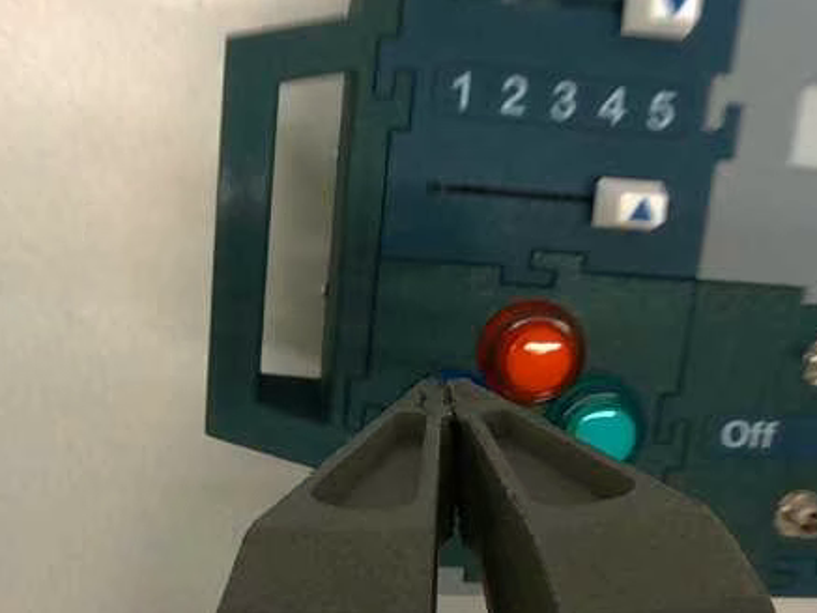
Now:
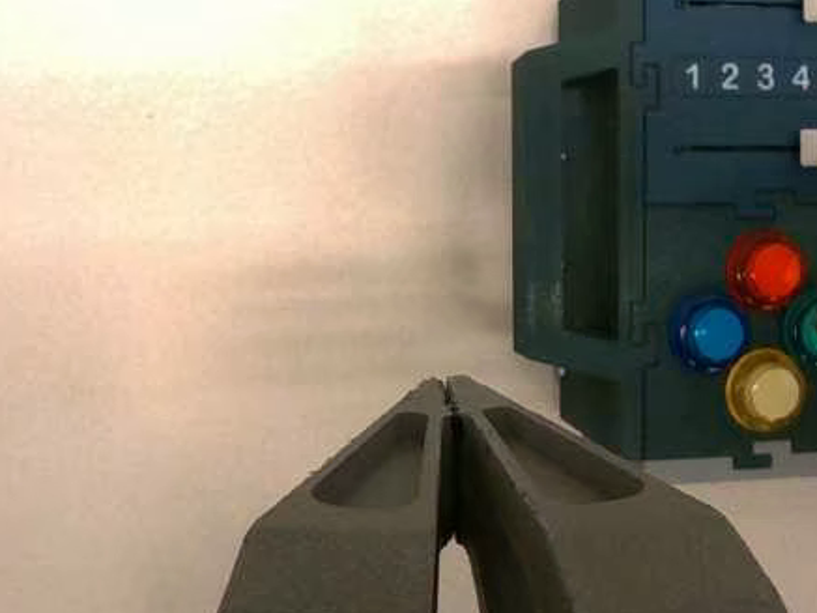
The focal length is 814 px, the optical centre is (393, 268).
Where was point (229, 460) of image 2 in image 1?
hidden
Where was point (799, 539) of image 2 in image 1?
out of view
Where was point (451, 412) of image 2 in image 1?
on the gripper
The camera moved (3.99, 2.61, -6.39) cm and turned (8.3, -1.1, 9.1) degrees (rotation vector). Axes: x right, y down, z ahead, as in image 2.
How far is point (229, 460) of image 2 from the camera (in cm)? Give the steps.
In image 1: hidden, so can't triangulate
Depth ~ 38.9 cm
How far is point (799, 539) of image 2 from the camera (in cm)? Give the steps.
In image 1: out of view, so can't triangulate
Depth ~ 42.1 cm
